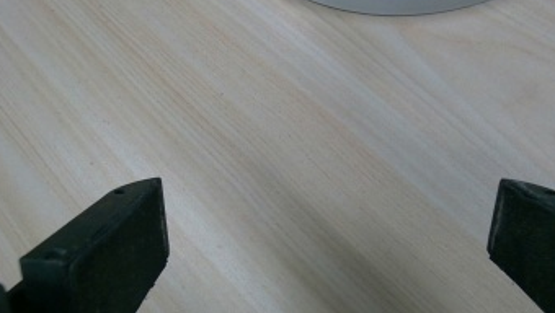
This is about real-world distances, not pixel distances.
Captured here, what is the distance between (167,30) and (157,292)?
12.7cm

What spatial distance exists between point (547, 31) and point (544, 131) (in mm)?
46

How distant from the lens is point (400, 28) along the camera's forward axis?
6.35 inches

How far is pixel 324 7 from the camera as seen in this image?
0.563 feet

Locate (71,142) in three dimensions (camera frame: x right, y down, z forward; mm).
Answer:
(-100, -7, 178)

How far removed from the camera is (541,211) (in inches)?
2.82

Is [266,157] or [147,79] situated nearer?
[266,157]

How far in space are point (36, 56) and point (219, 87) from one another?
0.346 feet

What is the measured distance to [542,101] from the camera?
141 mm

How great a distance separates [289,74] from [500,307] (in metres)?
0.128

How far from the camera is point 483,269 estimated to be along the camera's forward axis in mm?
129

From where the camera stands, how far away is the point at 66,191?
17.1 centimetres

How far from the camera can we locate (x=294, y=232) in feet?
0.480

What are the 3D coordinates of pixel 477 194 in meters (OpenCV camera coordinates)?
(0.080, 0.015, 0.137)

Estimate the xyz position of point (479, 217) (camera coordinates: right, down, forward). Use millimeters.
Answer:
(79, 24, 134)

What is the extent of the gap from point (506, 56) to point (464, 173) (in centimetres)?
5.6

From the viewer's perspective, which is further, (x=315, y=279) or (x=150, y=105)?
(x=150, y=105)

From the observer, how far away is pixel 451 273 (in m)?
0.131

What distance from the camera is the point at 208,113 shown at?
168mm

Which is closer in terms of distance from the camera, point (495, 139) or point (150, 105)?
point (495, 139)
